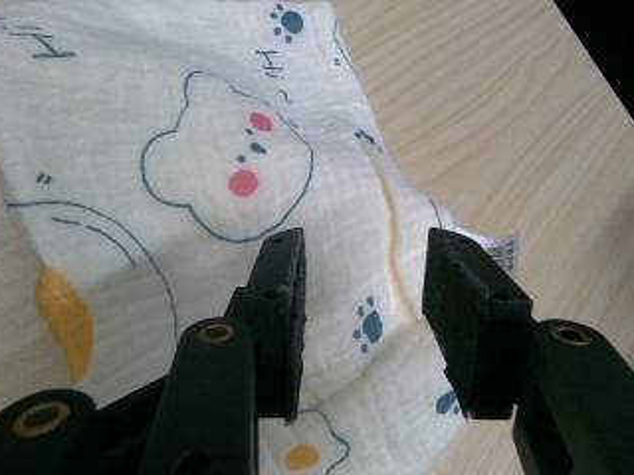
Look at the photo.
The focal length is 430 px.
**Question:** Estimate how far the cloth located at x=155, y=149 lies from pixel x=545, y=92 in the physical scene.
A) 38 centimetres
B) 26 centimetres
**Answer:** B

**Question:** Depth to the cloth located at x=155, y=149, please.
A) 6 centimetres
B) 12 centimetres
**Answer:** B

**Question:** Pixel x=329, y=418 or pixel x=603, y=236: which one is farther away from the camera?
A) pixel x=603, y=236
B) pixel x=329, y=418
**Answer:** A

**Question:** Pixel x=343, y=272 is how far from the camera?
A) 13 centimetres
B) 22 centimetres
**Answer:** A

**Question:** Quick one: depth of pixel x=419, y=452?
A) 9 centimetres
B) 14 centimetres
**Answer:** B

